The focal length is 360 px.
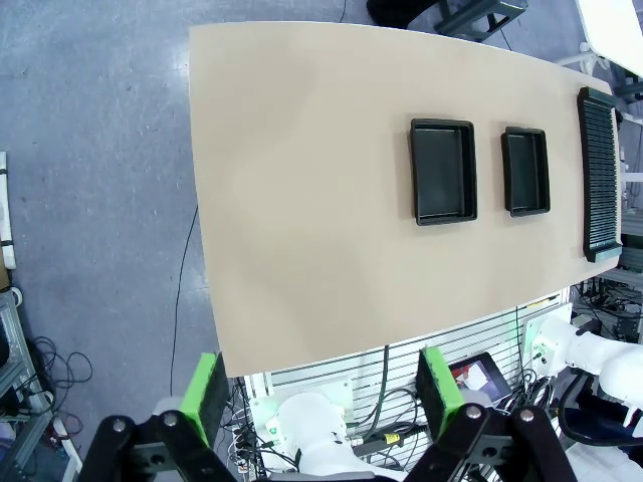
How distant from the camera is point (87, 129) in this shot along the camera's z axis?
3.883 feet

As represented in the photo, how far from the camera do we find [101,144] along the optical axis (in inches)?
47.73

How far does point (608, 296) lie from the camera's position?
200.0cm

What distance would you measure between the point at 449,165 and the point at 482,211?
12.6 cm

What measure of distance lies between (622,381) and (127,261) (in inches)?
66.78

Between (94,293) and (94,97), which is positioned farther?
(94,293)

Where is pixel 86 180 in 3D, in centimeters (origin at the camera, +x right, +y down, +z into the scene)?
(-93.2, -26.2, 121.6)

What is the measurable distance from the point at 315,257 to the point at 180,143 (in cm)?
98.6

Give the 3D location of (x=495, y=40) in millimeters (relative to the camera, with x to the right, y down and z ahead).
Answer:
(1002, -1181, 1680)

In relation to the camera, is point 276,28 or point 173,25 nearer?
point 276,28

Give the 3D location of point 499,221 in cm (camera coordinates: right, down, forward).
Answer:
(38.0, -5.3, 71.0)

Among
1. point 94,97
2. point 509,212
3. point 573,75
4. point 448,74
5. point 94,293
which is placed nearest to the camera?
point 448,74

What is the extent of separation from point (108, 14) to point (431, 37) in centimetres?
134.3

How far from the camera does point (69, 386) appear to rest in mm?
1288

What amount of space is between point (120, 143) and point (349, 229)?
43.80 inches

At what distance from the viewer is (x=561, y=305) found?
1004 mm

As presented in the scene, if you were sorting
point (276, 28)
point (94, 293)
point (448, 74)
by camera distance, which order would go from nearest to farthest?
1. point (276, 28)
2. point (448, 74)
3. point (94, 293)

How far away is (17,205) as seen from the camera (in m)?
1.124

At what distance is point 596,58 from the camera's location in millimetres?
1981

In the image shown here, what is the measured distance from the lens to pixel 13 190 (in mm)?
1107

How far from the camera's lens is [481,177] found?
2.232 ft

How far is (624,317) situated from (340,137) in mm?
2057

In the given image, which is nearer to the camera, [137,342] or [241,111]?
[241,111]
